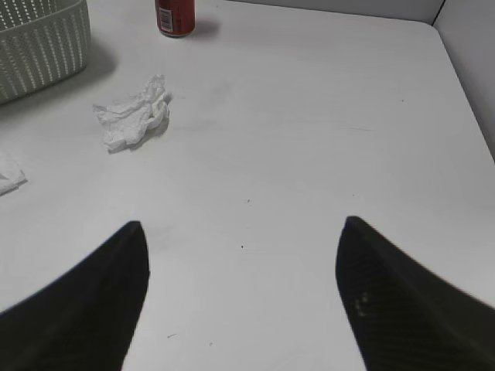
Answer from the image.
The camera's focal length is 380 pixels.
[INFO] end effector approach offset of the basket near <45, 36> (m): 0.361
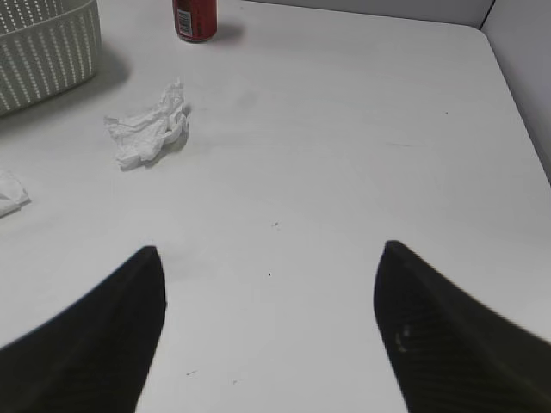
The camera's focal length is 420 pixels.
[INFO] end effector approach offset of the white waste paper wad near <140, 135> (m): 0.338
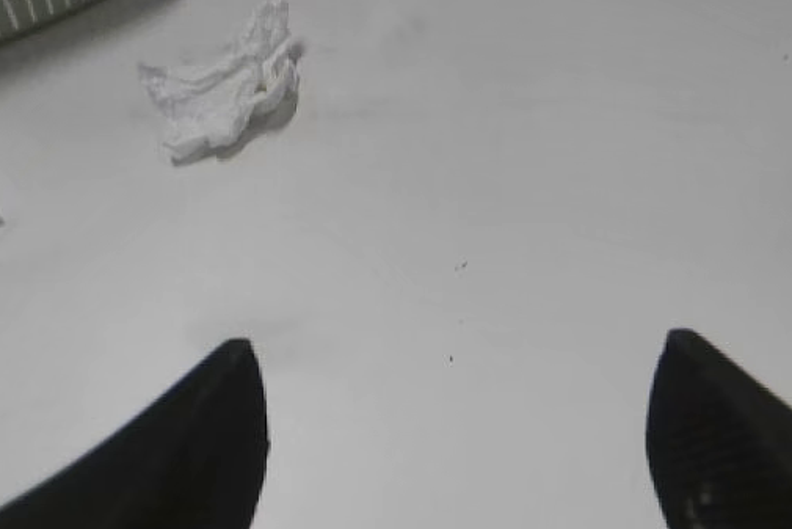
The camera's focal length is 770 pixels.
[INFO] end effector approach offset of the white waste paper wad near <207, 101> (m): 0.321
